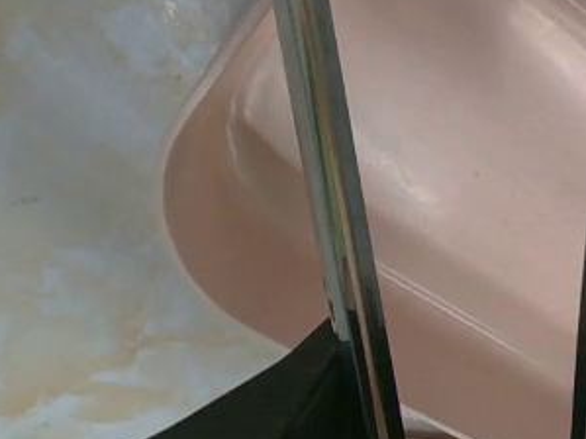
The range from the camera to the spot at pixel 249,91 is 20 cm.
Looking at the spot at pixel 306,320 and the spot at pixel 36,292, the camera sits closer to the spot at pixel 306,320.
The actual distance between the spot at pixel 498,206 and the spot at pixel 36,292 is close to 12 cm.
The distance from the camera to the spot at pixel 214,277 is 19 cm.
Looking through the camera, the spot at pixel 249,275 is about 20 cm away.
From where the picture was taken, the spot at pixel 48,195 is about 23 cm away.
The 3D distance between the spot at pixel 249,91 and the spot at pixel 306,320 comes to 5 cm.
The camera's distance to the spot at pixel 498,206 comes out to 21 cm.
